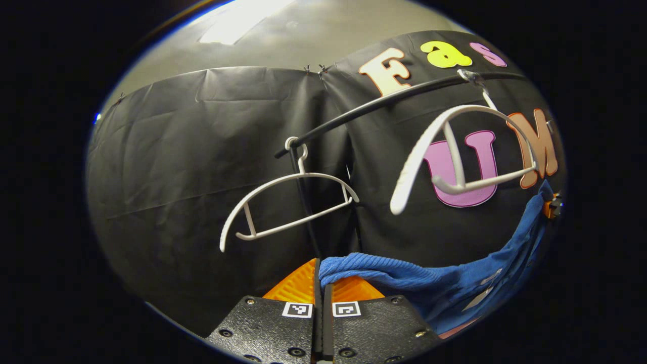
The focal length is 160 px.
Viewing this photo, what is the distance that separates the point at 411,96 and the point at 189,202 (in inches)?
22.17

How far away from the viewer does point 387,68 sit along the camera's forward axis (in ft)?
1.830

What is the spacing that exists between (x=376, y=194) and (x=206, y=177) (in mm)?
650

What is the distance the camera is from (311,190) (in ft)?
1.965

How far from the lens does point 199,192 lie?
35.8 centimetres

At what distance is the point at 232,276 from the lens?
34.2 centimetres

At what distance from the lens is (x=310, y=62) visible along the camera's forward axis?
895 millimetres

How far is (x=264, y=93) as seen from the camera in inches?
23.44

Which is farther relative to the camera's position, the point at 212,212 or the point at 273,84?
the point at 273,84

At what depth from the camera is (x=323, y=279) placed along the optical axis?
0.093 meters

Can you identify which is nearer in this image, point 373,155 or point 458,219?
point 458,219

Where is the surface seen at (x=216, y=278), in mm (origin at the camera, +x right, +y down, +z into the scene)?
(-307, 309, 314)

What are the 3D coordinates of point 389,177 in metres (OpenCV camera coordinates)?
(0.284, -0.031, 0.641)

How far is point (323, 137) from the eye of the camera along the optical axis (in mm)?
704

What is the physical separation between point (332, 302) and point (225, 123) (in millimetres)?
608

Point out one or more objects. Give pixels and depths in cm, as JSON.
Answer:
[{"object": "blue knitted garment", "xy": [429, 283], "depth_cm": 9.9}, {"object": "black rail", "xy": [384, 101], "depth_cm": 20.5}]

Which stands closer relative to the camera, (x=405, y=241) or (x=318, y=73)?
(x=405, y=241)

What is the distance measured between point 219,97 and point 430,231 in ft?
3.340
